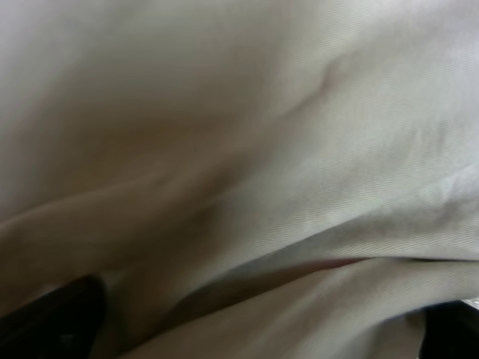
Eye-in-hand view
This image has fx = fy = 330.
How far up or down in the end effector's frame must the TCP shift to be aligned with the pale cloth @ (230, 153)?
3.9 centimetres up
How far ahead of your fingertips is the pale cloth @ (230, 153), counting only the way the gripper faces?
About 1.4 centimetres
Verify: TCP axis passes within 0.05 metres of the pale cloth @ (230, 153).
Yep
